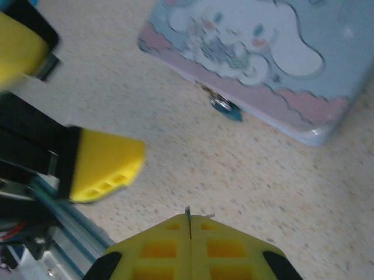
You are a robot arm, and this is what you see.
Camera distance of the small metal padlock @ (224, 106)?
8 inches
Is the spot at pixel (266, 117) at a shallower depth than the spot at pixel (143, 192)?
yes
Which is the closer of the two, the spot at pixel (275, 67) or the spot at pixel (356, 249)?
the spot at pixel (275, 67)
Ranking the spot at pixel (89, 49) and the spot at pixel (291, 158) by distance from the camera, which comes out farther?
the spot at pixel (89, 49)
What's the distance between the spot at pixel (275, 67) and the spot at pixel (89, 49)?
14 inches
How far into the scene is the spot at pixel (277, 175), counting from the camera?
8 inches
